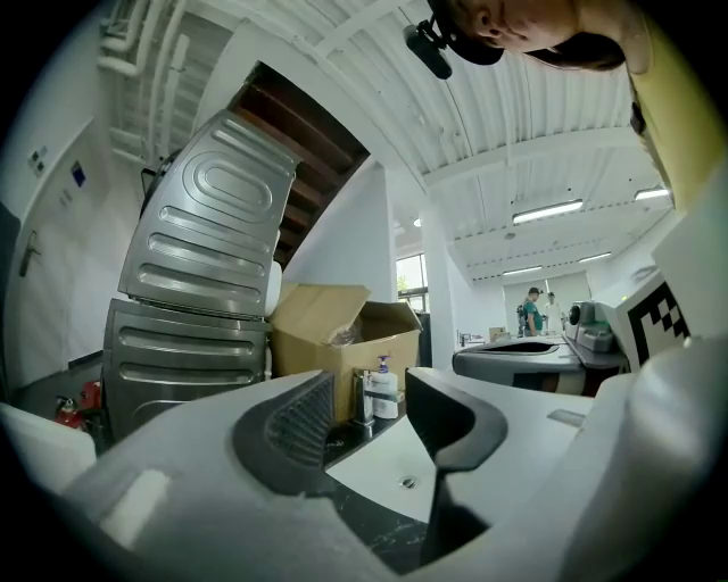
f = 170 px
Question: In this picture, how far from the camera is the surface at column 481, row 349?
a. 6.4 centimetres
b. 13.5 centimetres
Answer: b

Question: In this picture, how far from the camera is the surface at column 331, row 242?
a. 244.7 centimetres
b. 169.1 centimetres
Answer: b

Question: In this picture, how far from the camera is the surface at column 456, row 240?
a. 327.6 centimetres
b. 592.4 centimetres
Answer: a

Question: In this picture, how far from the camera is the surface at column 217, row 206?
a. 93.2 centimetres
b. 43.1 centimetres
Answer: b

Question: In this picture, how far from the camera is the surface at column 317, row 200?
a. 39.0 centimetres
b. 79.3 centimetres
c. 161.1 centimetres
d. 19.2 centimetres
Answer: c

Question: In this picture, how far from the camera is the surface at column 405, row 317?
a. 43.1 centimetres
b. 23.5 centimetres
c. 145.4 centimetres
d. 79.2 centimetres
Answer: d

